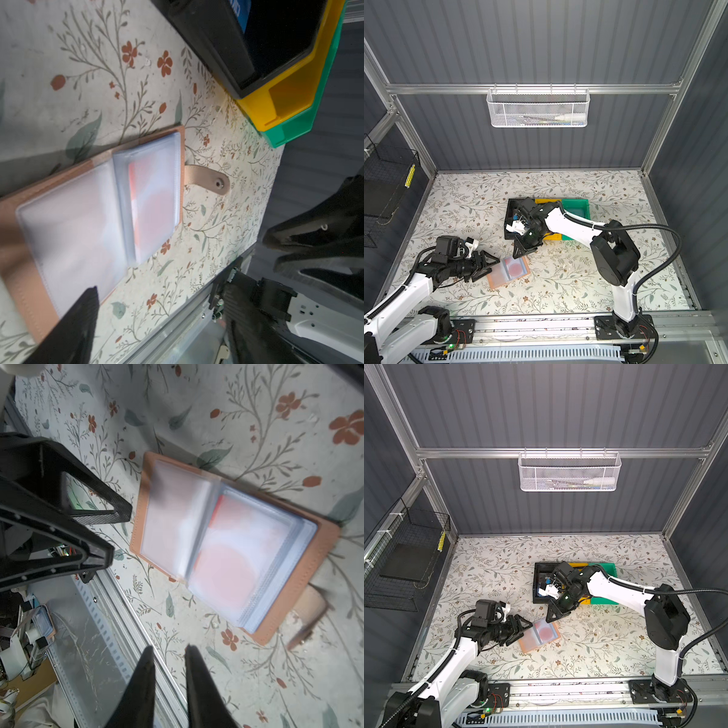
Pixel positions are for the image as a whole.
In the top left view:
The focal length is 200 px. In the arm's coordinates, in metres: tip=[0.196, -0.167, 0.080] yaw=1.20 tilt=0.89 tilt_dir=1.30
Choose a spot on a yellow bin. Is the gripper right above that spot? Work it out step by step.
Yellow bin: pixel (287, 98)
Going straight down, the gripper lands at: (86, 246)
Offset right in the image ≈ 0.287 m
Offset up in the image ≈ 0.078 m
Image right, in the arm's axes = (cos(yaw), sin(yaw)) = (cos(1.20), sin(1.20)) = (0.362, 0.932)
Image up, in the arm's axes = (-sin(yaw), cos(yaw)) = (-0.932, 0.362)
Move = offset right × image right + offset up × image up = 0.287 × (0.362, 0.932) + 0.078 × (-0.932, 0.362) = (0.031, 0.296) m
Goal = tip + move = (0.196, -0.167) + (0.031, 0.296) = (0.227, 0.129) m
Distance to move = √(0.031² + 0.296²) = 0.298 m
Lined up (within 0.02 m)? 0.298 ≥ 0.02, so no
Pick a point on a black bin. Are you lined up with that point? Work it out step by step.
Black bin: pixel (212, 47)
Going straight down, the gripper lands at: (86, 246)
Offset right in the image ≈ 0.092 m
Offset up in the image ≈ 0.110 m
Image right, in the arm's axes = (cos(yaw), sin(yaw)) = (cos(1.20), sin(1.20)) = (0.362, 0.932)
Image up, in the arm's axes = (-sin(yaw), cos(yaw)) = (-0.932, 0.362)
Move = offset right × image right + offset up × image up = 0.092 × (0.362, 0.932) + 0.110 × (-0.932, 0.362) = (-0.069, 0.126) m
Goal = tip + move = (0.196, -0.167) + (-0.069, 0.126) = (0.127, -0.041) m
Distance to move = √((-0.069)² + 0.126²) = 0.144 m
Lined up (within 0.02 m)? 0.144 ≥ 0.02, so no
